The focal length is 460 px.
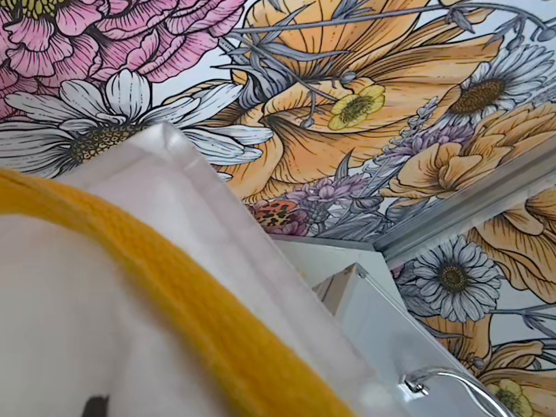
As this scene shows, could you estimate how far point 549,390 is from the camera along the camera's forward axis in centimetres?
79.0

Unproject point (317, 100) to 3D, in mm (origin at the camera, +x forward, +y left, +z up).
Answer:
(507, -35, 105)

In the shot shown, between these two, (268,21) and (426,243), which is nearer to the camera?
(268,21)

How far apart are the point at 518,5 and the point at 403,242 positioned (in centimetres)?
46.3

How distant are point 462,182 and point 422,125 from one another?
0.716 ft

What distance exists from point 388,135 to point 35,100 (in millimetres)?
418

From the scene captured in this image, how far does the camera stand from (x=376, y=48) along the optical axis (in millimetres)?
472

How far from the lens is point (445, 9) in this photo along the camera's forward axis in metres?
0.463

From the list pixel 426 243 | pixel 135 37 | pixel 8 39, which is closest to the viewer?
pixel 8 39

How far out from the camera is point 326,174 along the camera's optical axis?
2.143 ft

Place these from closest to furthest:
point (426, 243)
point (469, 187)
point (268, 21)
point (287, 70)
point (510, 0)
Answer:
point (268, 21) → point (287, 70) → point (510, 0) → point (469, 187) → point (426, 243)

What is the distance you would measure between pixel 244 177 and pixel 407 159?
22.4 cm

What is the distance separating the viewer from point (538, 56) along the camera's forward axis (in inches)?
22.85

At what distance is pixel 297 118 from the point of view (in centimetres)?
52.2

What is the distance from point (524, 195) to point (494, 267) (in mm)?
107

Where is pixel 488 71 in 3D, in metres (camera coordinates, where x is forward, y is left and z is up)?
(0.571, -0.204, 0.137)

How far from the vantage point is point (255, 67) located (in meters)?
0.429

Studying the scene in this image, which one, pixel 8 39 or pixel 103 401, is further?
pixel 8 39

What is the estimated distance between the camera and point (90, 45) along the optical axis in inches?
13.26

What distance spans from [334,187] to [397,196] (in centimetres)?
12.8

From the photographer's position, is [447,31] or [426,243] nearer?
[447,31]

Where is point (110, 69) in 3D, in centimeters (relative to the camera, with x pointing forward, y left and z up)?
(36.4, 13.9, 11.1)

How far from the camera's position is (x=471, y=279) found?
0.858 metres
